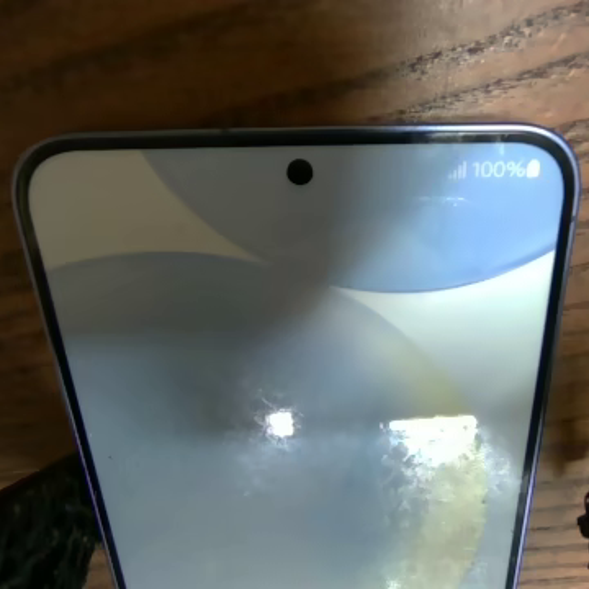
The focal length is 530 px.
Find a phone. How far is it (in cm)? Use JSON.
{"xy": [300, 277], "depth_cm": 7.6}
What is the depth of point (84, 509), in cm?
9.1
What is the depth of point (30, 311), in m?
0.083
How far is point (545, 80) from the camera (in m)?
0.076
